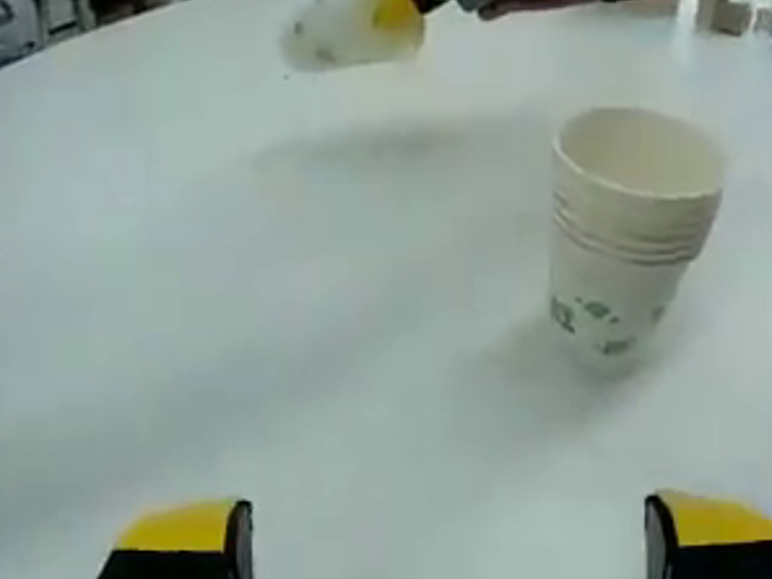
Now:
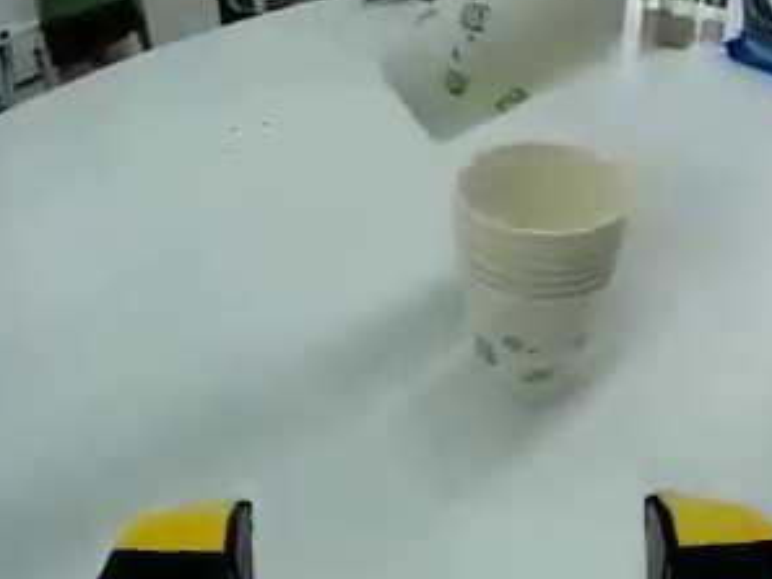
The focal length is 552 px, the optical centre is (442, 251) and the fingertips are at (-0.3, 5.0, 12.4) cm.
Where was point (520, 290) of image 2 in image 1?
[613, 253]
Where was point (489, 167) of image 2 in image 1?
[589, 126]
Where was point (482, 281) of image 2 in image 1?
[573, 242]
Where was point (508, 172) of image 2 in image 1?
[610, 132]
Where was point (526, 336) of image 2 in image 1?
[610, 303]
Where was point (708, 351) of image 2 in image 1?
[767, 338]
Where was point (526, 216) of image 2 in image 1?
[630, 177]
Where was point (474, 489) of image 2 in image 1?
[526, 459]
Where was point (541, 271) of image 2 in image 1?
[638, 235]
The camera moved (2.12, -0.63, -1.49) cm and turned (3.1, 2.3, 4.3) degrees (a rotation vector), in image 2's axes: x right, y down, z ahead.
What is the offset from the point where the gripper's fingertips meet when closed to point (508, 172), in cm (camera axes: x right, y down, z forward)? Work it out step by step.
In image 1: (610, 132)
Lens distortion: too large to triangulate
Estimated depth ≈ 25.1 cm
Right of the camera = (x − centre x) × depth / focal length = (508 − 442) × 25.1 / 552 = 3.0 cm
Down from the camera = (y − centre y) × depth / focal length = (172 − 251) × 25.1 / 552 = -3.6 cm
From the fingertips = (right, down, depth) − fingertips = (3.0, -3.6, 25.1) − (-0.3, 5.0, 12.4) = (3.3, -8.6, 12.7) cm
Would the fingertips close on that exact spot? no
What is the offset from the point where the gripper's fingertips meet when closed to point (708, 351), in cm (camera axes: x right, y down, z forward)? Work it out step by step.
In image 1: (767, 338)
Lens distortion: too large to triangulate
Estimated depth ≈ 29.2 cm
Right of the camera ≈ 15.5 cm
Down from the camera ≈ 5.9 cm
From the fingertips = (right, down, depth) − fingertips = (15.5, 5.9, 29.2) − (-0.3, 5.0, 12.4) = (15.8, 0.9, 16.8) cm
Would the fingertips close on that exact spot? no
